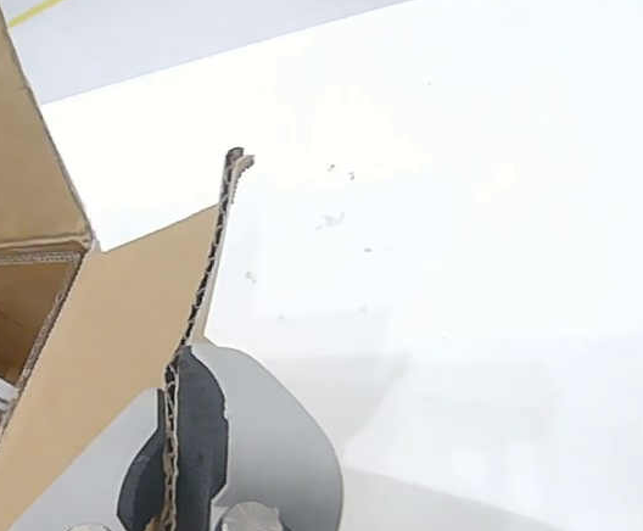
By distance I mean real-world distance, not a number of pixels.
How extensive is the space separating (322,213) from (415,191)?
0.202 ft

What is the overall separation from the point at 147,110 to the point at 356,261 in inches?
13.54

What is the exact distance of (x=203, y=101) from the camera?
56.0cm

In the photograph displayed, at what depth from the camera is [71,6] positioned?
117.51 inches

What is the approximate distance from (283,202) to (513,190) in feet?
0.499

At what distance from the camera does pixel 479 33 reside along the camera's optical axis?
43.5cm

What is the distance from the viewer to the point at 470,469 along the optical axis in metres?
0.270

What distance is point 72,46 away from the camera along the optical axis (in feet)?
8.826

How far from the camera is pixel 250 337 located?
14.72 inches

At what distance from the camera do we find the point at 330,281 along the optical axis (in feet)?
1.221

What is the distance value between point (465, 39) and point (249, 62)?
0.200 m

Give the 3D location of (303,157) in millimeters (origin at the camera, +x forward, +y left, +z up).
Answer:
(450, 17, 74)

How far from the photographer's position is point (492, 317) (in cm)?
31.2

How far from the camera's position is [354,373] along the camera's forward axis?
1.070 ft

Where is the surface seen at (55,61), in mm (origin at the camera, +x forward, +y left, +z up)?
(2716, 1227, 947)

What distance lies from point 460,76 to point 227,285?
0.197m

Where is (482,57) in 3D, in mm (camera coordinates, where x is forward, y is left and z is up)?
(420, -94, 124)

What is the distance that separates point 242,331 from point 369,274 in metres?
0.087
